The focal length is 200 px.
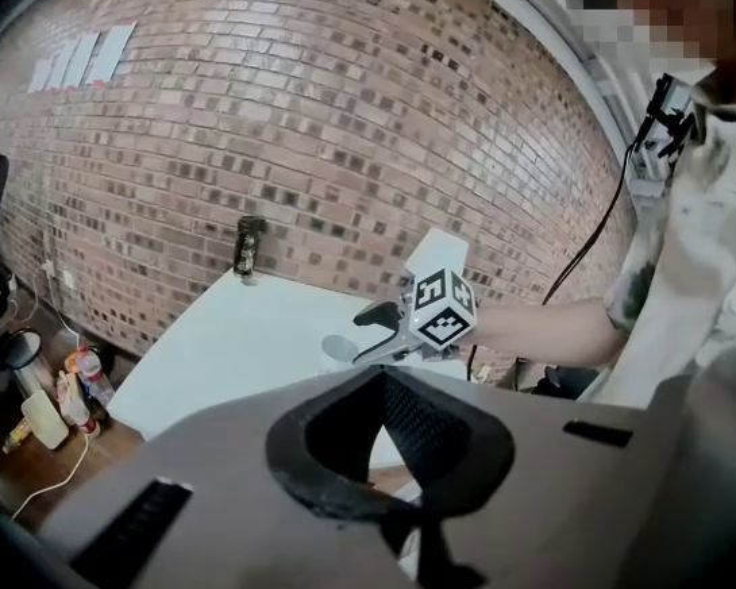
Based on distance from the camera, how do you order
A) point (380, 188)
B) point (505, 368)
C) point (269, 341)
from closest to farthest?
point (269, 341), point (380, 188), point (505, 368)

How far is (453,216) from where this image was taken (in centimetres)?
76.4

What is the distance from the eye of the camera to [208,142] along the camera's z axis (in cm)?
47.8

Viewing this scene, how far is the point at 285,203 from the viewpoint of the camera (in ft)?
2.067

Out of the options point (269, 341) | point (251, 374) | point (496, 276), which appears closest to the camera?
point (251, 374)

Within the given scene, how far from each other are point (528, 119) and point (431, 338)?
3.856ft

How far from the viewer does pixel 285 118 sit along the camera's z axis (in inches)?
19.66

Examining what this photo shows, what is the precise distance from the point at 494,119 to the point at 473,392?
105.9cm

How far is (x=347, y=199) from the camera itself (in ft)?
2.178

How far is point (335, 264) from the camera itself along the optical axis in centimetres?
76.4

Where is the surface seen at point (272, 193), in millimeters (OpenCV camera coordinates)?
(-330, -334, 607)

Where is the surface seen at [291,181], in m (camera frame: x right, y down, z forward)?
(-0.264, -0.373, 0.601)

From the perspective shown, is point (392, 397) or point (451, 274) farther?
point (451, 274)

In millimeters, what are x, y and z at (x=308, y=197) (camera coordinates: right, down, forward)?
(-207, -327, 637)

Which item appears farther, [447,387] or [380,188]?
[380,188]

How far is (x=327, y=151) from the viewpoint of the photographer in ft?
1.895

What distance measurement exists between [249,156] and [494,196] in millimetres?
1001

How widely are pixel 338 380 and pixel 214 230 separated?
2.607 ft

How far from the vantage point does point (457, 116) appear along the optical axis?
57.4cm

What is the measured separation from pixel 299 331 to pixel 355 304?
0.299 m

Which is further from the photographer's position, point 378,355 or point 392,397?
point 378,355

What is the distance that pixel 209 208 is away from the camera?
0.581m

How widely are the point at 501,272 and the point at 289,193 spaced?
1.066 m
